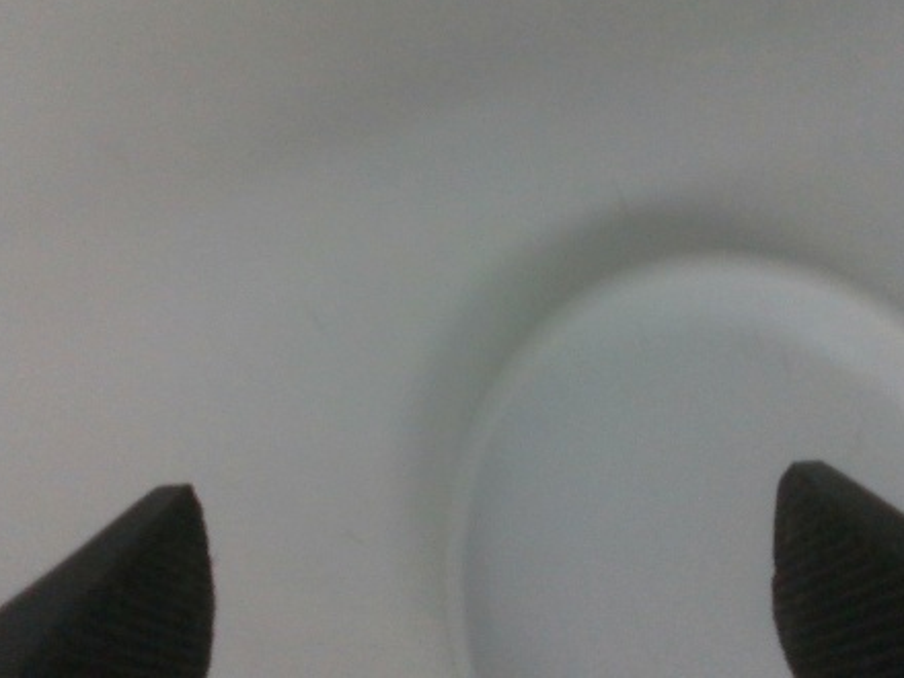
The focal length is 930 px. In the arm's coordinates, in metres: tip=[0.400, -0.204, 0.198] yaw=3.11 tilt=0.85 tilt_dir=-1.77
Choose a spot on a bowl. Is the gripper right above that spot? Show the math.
Bowl: pixel (738, 494)
Going straight down, the gripper lands at: (394, 667)
Offset right in the picture: about 0.110 m
Offset up in the picture: about 0.048 m
Picture right, in the arm's axes = (cos(yaw), sin(yaw)) = (cos(3.11), sin(3.11)) = (-1.000, 0.032)
Picture up, in the arm's axes = (-sin(yaw), cos(yaw)) = (-0.032, -1.000)
Move = offset right * picture right + offset up * picture up = 0.110 * (-1.000, 0.032) + 0.048 * (-0.032, -1.000) = (-0.112, -0.044) m
Target = tip + move = (0.400, -0.204) + (-0.112, -0.044) = (0.288, -0.248) m
Distance to move = sqrt((-0.112)^2 + (-0.044)^2) = 0.120 m
Lined up (within 0.02 m)? 0.120 >= 0.02, so no
